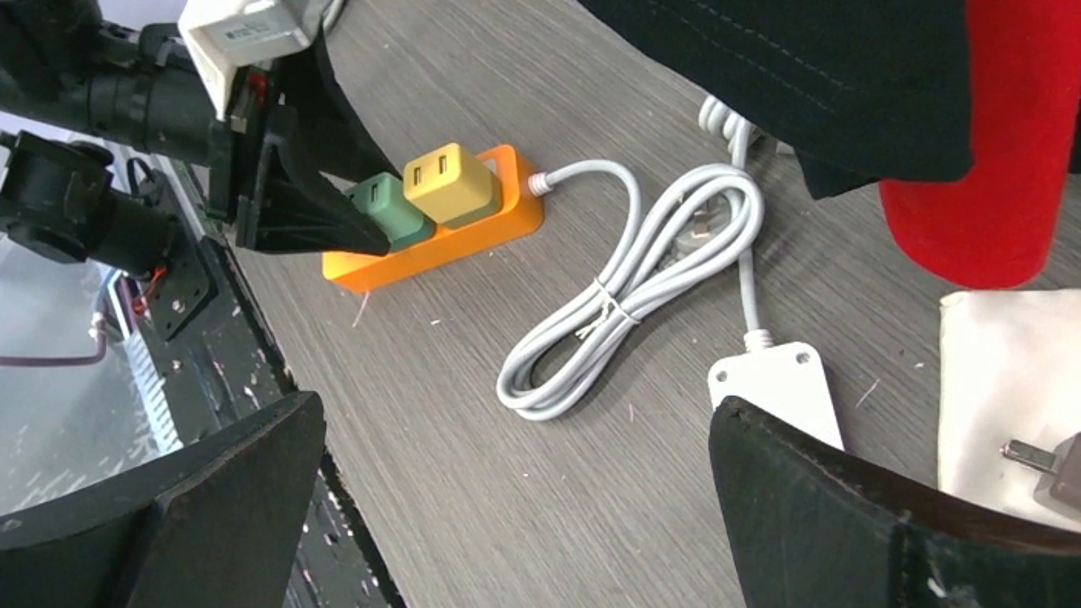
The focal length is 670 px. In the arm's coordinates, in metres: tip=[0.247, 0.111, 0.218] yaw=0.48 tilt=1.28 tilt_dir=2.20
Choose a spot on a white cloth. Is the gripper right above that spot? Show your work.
White cloth: pixel (1061, 359)
Going straight down, the gripper lands at: (709, 503)
Gap right in the image: about 0.147 m
Gap up in the image: about 0.045 m
Image right, in the arm's axes = (cos(yaw), sin(yaw)) = (cos(0.48), sin(0.48)) = (0.887, 0.462)
Image up, in the arm's axes = (-sin(yaw), cos(yaw)) = (-0.462, 0.887)
Move = gap right * image right + gap up * image up = 0.147 * (0.887, 0.462) + 0.045 * (-0.462, 0.887) = (0.110, 0.108) m
Goal = tip + move = (0.247, 0.111) + (0.110, 0.108) = (0.357, 0.219) m
Distance to move = sqrt(0.110^2 + 0.108^2) = 0.154 m
Lined up (within 0.02 m)? 0.154 >= 0.02, so no
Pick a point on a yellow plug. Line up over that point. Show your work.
Yellow plug: pixel (453, 185)
Going straight down, the gripper lands at: (709, 503)
Gap right in the image: about -0.108 m
Gap up in the image: about 0.170 m
Image right, in the arm's axes = (cos(yaw), sin(yaw)) = (cos(0.48), sin(0.48)) = (0.887, 0.462)
Image up, in the arm's axes = (-sin(yaw), cos(yaw)) = (-0.462, 0.887)
Move = gap right * image right + gap up * image up = -0.108 * (0.887, 0.462) + 0.170 * (-0.462, 0.887) = (-0.174, 0.101) m
Goal = tip + move = (0.247, 0.111) + (-0.174, 0.101) = (0.073, 0.212) m
Distance to move = sqrt((-0.174)^2 + 0.101^2) = 0.201 m
Lined up to begin with (within 0.02 m)? 0.201 >= 0.02, so no
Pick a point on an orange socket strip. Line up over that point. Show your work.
Orange socket strip: pixel (362, 273)
Going straight down, the gripper lands at: (709, 503)
Gap right in the image: about -0.212 m
Gap up in the image: about 0.161 m
Image right, in the arm's axes = (cos(yaw), sin(yaw)) = (cos(0.48), sin(0.48)) = (0.887, 0.462)
Image up, in the arm's axes = (-sin(yaw), cos(yaw)) = (-0.462, 0.887)
Move = gap right * image right + gap up * image up = -0.212 * (0.887, 0.462) + 0.161 * (-0.462, 0.887) = (-0.262, 0.045) m
Goal = tip + move = (0.247, 0.111) + (-0.262, 0.045) = (-0.015, 0.156) m
Distance to move = sqrt((-0.262)^2 + 0.045^2) = 0.266 m
Lined up to begin with (within 0.02 m)? 0.266 >= 0.02, so no
